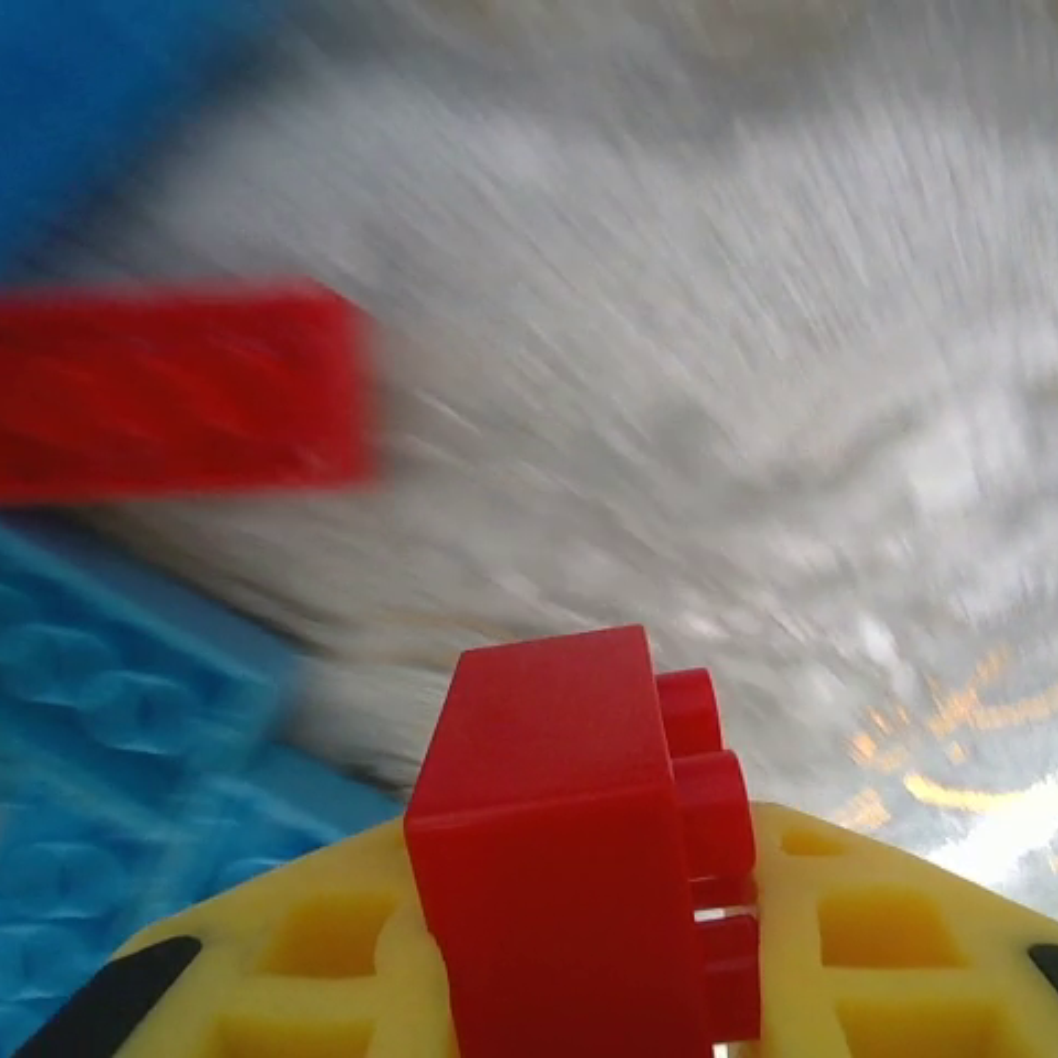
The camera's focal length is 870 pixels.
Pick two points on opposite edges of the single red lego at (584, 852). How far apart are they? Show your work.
Physical span ≈ 2.4 cm
Edges: (415, 877), (751, 829)
Span in the image = √((751 − 415)² + (877 − 829)²) = 339 px
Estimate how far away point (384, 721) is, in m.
0.16
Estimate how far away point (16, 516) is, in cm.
14.6
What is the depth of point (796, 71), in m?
0.15
